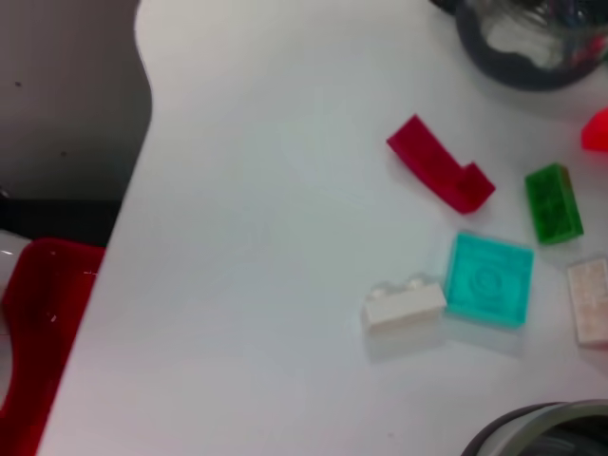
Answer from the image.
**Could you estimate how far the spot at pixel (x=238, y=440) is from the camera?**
22.5 centimetres

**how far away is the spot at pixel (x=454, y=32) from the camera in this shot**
29.3 centimetres

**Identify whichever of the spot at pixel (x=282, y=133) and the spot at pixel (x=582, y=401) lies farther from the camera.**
the spot at pixel (x=282, y=133)

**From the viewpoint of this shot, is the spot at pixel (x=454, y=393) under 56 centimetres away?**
yes

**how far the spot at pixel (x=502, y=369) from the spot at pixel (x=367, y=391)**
5.6 centimetres

